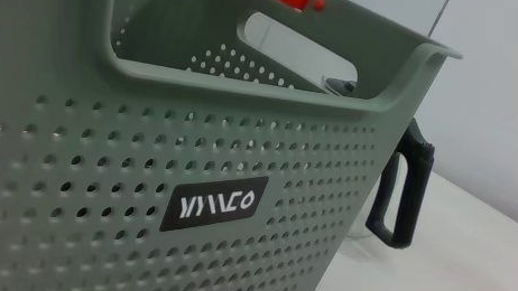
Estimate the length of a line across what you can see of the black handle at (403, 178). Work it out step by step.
True size: about 10.1 cm
Edge pixels: (385, 243), (418, 127)
Apparent size = sqrt((418 - 385)^2 + (243 - 127)^2) = 121 px
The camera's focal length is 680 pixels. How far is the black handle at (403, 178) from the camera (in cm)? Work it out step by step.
Distance from the camera = focal length * true size / apparent size = 680 * 10.1 / 121 = 56.8 cm
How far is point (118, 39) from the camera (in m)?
0.531
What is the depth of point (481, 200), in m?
0.930
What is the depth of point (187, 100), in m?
0.245
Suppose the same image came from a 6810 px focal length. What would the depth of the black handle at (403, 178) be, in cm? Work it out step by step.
Distance from the camera = focal length * true size / apparent size = 6810 * 10.1 / 121 = 568.4 cm
